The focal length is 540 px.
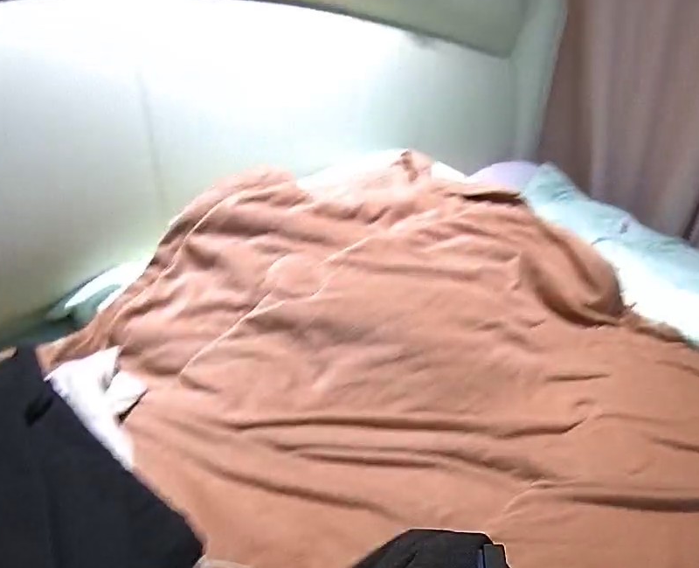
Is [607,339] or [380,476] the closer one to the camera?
[380,476]

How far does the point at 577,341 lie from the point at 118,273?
608 millimetres

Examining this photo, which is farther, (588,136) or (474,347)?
(588,136)

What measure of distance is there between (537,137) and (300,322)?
1201 millimetres

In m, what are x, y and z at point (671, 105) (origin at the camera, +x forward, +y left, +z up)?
(1.224, -0.818, 0.542)

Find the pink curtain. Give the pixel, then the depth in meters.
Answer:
[683, 33], 1.142 meters

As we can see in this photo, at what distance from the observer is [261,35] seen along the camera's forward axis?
75.8cm

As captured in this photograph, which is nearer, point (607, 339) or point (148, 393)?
point (148, 393)

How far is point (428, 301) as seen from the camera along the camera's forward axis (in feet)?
1.834

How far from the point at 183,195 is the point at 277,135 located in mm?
191

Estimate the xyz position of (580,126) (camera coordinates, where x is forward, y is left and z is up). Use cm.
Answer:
(139.6, -62.0, 48.1)

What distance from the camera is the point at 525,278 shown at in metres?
0.711

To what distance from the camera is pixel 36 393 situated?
1.167ft

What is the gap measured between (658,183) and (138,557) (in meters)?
1.483

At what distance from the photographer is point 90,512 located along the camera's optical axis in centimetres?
26.7

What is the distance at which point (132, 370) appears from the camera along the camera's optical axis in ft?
1.671

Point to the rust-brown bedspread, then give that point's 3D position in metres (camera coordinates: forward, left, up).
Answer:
(430,409), at (0.486, -0.075, -0.116)

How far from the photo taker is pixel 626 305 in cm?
79.2

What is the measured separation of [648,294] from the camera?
827 mm
